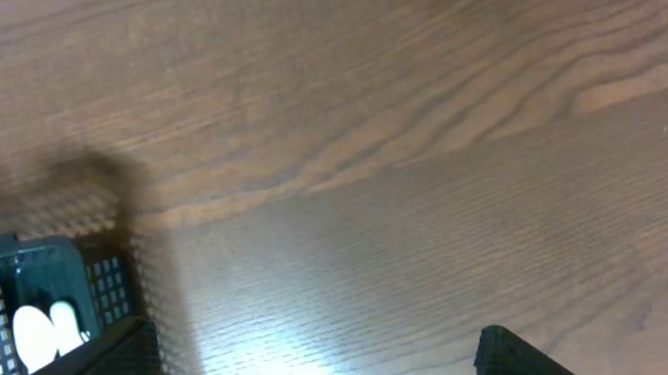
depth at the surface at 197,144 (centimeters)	37.2
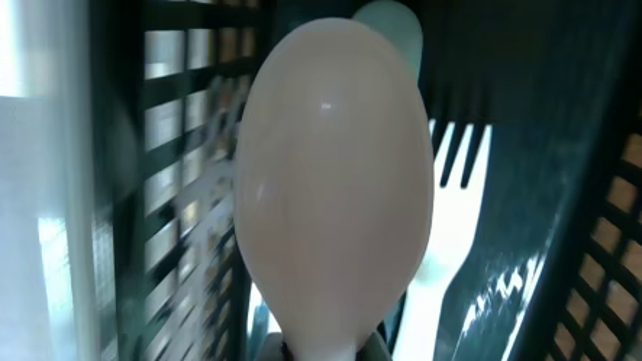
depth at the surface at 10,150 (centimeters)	16.7
